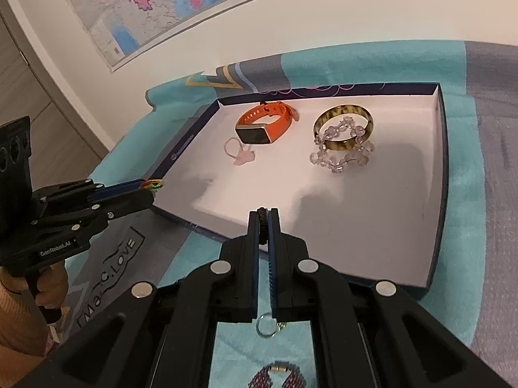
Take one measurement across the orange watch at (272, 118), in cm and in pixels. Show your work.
Real size ≈ 7.0 cm
Edge pixels: (240, 140), (290, 106)
Apparent size = √((290 - 240)² + (140 - 106)²) = 60 px
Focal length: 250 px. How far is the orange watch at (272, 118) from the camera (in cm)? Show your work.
Depth = focal length × real size / apparent size = 250 × 7.0 / 60 = 29.2 cm
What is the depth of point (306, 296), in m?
0.068
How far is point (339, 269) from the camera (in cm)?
15.2
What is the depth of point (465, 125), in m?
0.172
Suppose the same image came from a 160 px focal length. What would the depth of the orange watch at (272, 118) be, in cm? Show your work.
Depth = focal length × real size / apparent size = 160 × 7.0 / 60 = 18.7 cm
